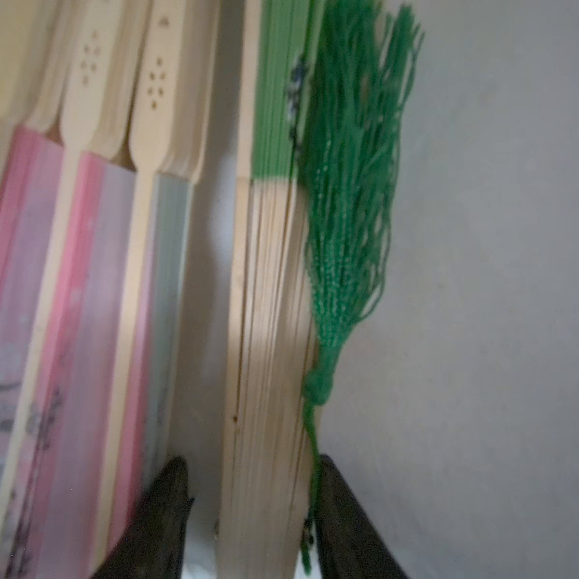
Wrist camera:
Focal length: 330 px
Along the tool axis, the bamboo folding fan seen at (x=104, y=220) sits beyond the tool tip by 1.3 cm.
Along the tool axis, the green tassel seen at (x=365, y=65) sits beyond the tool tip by 3.0 cm.
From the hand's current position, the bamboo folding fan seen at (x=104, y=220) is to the left.
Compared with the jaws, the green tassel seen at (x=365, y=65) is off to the right.
